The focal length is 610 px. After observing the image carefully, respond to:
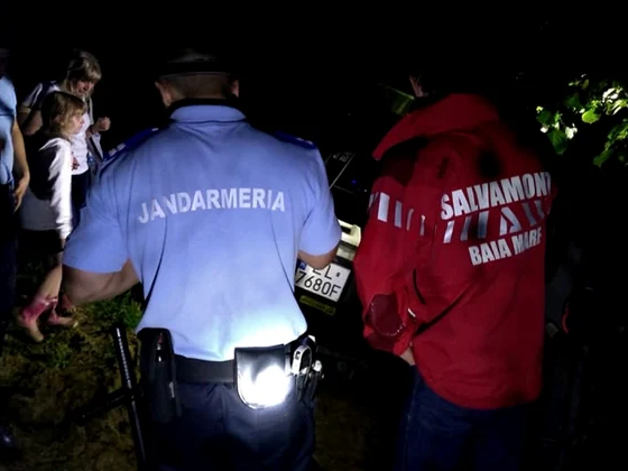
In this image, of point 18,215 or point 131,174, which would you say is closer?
point 131,174

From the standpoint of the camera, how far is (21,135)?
378 cm

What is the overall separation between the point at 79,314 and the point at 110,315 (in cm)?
23

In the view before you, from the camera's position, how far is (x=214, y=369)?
2.10 metres

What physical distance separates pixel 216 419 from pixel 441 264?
0.97 m

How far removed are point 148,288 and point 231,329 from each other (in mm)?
318

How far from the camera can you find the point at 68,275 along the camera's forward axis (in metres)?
2.12

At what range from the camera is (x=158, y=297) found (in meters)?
2.05

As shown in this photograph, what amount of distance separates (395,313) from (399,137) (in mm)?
672

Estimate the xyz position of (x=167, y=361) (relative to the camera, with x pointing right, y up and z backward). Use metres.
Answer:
(-0.50, -0.43, -2.09)

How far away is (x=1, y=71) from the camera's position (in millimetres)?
3121

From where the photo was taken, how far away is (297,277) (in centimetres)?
378

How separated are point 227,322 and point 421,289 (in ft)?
2.50

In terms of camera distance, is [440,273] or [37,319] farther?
[37,319]

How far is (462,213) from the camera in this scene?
2.15m

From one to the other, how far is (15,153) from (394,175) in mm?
2459

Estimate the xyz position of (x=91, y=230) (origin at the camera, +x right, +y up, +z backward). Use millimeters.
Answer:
(-747, 17, -2030)

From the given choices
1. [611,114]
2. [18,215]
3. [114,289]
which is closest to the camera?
[114,289]

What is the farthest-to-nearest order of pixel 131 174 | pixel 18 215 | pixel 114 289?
pixel 18 215 → pixel 114 289 → pixel 131 174

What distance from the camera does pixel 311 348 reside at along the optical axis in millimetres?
2259

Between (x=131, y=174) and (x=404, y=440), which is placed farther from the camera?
(x=404, y=440)

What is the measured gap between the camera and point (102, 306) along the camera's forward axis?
4617mm

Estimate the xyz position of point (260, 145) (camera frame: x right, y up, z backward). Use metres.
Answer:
(-0.18, 0.30, -2.04)
